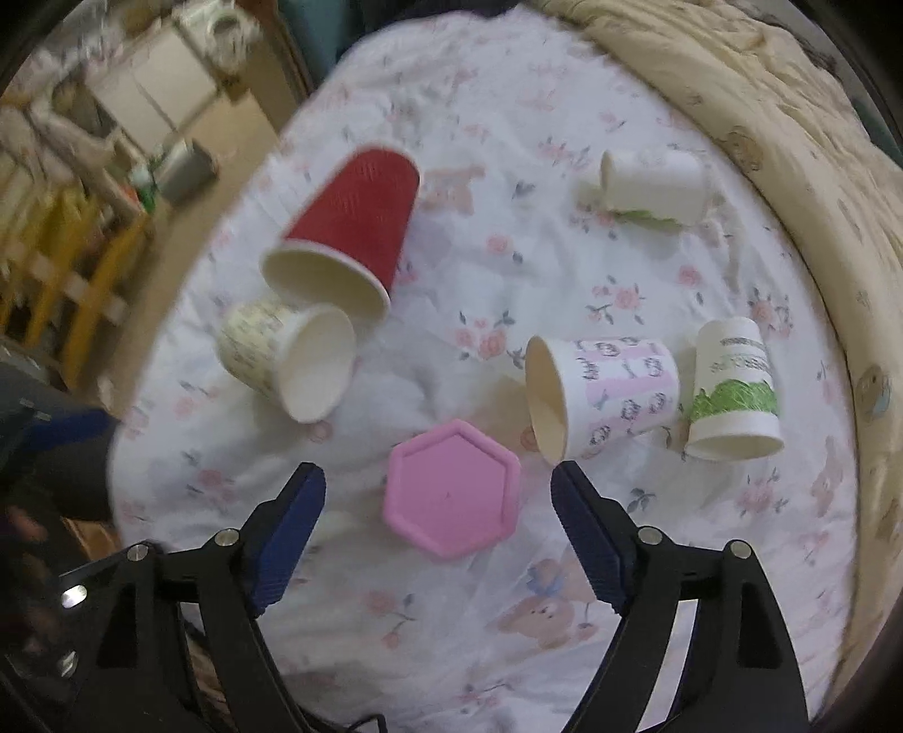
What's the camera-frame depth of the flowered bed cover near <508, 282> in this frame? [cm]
approx. 23.1 cm
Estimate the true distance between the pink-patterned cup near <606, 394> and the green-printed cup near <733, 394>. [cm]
approx. 9.1 cm
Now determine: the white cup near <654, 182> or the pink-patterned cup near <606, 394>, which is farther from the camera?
the white cup
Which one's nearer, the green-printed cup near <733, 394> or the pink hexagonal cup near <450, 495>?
the pink hexagonal cup
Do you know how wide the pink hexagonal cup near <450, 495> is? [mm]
approx. 48 mm
